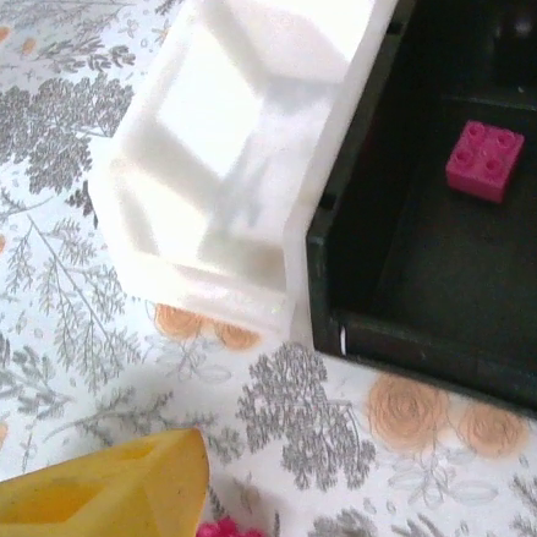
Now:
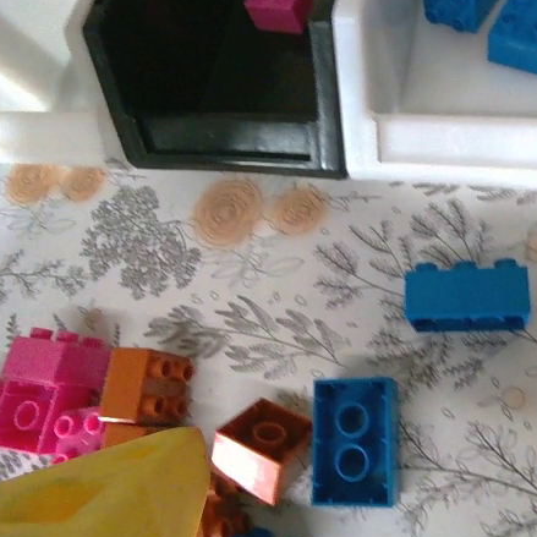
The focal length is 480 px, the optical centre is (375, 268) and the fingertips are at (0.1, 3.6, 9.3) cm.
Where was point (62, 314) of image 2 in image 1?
[216, 485]
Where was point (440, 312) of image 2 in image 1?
out of view
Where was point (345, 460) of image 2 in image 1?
out of view
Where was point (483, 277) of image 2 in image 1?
out of view
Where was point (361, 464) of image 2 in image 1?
out of view
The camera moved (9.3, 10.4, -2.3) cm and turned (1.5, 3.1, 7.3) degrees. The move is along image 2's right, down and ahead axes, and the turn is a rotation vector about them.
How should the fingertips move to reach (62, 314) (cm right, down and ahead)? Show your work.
Match in image 1: (216, 485)
Lens distortion: small
With the camera's turn undone = (216, 485) rotated by (-1.5, -3.1, -7.3) degrees = (215, 525)
Disparity in y = 525 - 314 = 211 px
Pixels from centre = 525 - 268 = 257 px
Depth = (focal length · move down - pixels from centre · move ahead) / disparity = (480 · 10.4 - 257 · (-2.3)) / 211 = (4992 - (-591.1)) / 211 = 5583.1 / 211 = 26.5 cm
Right of the camera ≈ -17.5 cm
Down from the camera ≈ 2.6 cm
From the fingertips = (right, down, depth) - fingertips = (-17.5, 2.6, 26.5) - (0.1, 3.6, 9.3) = (-17.6, -1.0, 17.2) cm
If I closed now, would that point be between the fingertips? no
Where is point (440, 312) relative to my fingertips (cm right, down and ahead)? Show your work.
Match in image 1: out of view, so can't triangulate
Depth ≈ 18.5 cm
Right of the camera = (x - centre x) · depth / focal length = (440 - 375) · 18.5 / 480 = 2.5 cm
Down from the camera = (y - centre y) · depth / focal length = (312 - 268) · 18.5 / 480 = 1.7 cm
From the fingertips = (right, down, depth) - fingertips = (2.5, 1.7, 18.5) - (0.1, 3.6, 9.3) = (2.4, -1.9, 9.2) cm
If I closed now, would that point be between the fingertips? no
